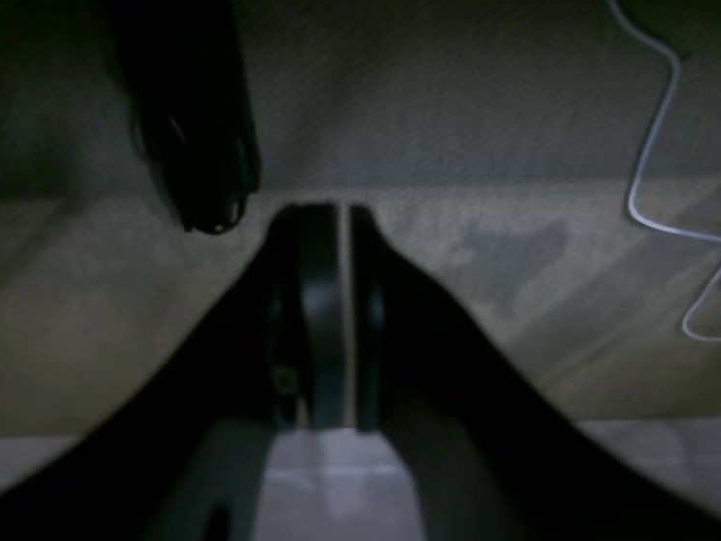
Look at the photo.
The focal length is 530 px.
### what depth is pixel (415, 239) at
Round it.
About 0.78 m.

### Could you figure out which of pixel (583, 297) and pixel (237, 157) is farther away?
Pixel (583, 297) is farther.

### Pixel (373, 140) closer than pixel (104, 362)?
yes

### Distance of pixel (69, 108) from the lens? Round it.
Approximately 0.60 m.

